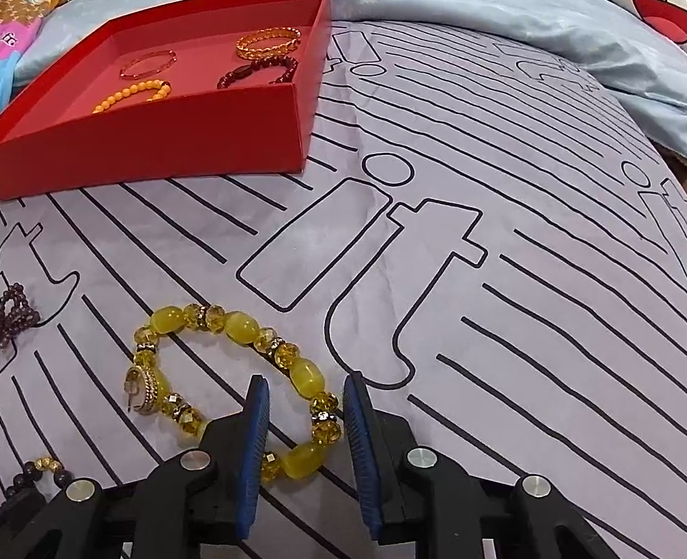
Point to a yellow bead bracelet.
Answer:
(235, 332)

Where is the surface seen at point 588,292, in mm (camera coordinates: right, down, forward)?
(111, 5, 146)

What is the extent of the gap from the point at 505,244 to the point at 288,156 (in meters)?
0.108

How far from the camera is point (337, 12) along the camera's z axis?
0.313 m

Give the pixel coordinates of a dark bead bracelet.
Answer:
(47,471)

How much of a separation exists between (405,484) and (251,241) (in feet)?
0.394

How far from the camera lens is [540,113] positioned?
0.745 ft

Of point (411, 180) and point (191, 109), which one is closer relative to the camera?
point (191, 109)

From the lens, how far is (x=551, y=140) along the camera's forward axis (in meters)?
0.208

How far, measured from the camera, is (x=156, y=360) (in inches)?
5.20

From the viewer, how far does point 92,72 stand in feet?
0.924

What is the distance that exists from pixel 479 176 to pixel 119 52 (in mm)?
394

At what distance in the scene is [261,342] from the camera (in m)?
0.133

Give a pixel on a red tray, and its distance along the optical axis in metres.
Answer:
(155, 132), 0.159 metres

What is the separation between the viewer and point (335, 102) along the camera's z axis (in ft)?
0.739

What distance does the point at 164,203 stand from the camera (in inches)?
6.98

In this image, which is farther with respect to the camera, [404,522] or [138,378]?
[138,378]

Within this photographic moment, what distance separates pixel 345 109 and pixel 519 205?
119mm

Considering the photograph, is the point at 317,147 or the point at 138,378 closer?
the point at 138,378

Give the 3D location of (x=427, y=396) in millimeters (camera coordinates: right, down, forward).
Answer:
(29, 40, 125)
